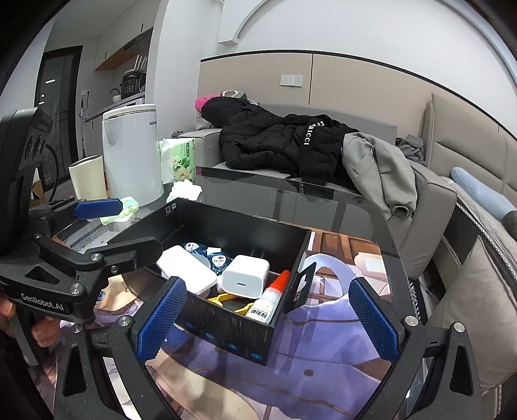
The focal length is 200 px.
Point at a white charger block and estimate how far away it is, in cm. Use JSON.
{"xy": [245, 276], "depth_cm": 18.6}
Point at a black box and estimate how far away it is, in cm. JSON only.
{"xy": [182, 220], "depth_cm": 24.9}
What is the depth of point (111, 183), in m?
0.33
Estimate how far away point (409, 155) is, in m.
0.92
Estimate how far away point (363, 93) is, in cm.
105.5
